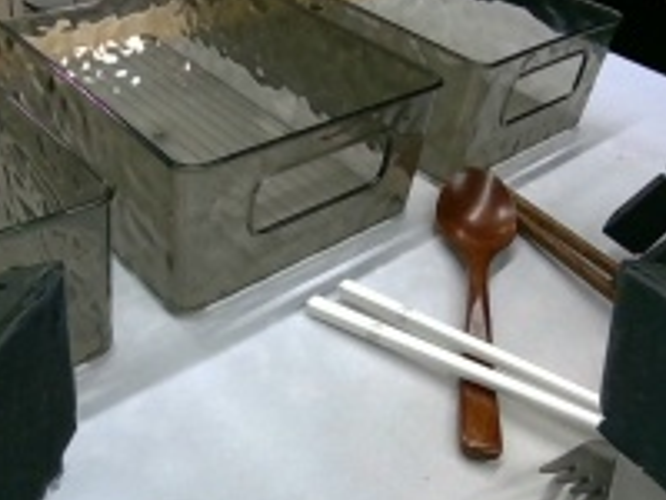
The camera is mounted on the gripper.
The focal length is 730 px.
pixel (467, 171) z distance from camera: 0.392m
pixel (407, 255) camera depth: 0.364m
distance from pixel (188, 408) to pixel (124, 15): 0.330m
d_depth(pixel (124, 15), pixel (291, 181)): 0.100m
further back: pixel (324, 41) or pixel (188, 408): Pixel (324, 41)
